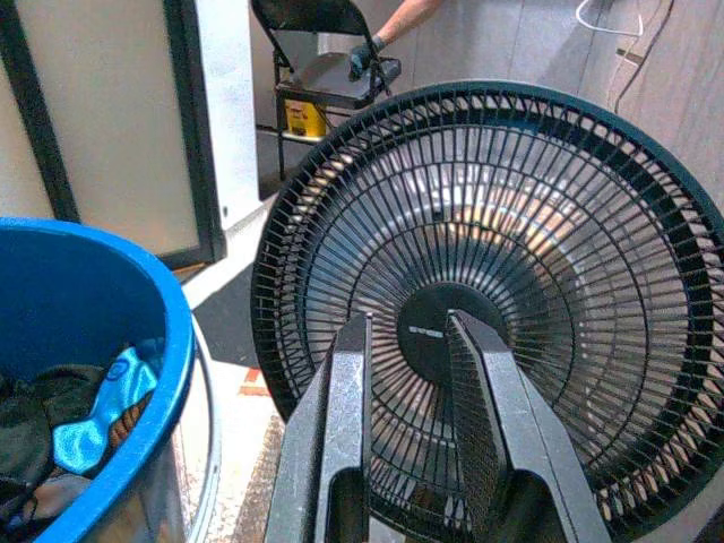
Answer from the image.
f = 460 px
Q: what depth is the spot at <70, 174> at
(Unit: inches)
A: approximately 37.6 inches
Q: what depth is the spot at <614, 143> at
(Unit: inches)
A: approximately 10.7 inches
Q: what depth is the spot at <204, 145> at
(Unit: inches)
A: approximately 42.6 inches
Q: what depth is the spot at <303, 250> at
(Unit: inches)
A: approximately 14.4 inches
